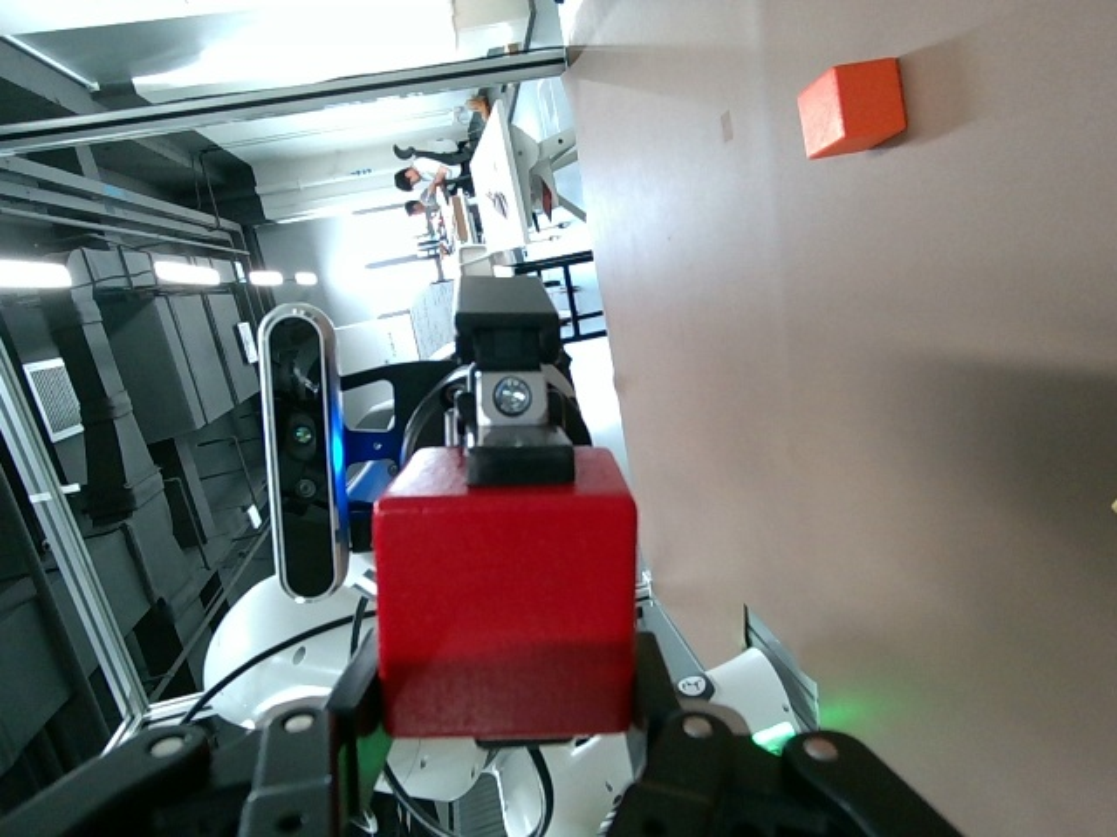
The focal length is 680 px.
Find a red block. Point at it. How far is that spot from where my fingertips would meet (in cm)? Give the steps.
Where the fingertips would meet: pixel (518, 666), depth ≈ 16.4 cm
Red block: pixel (507, 583), depth ≈ 12.9 cm
Ahead = object depth - fingertip depth = 12.9 - 16.4 = -3.5 cm
Right of the fingertips ≈ 0.0 cm
Down from the fingertips ≈ -2.9 cm
Total distance = √(ahead² + right² + down²) = √((-3.5)² + 0.0² + (-2.9)²) = 4.5 cm
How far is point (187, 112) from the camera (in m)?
1.11
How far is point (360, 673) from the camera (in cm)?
13.4
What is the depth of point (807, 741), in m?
0.11
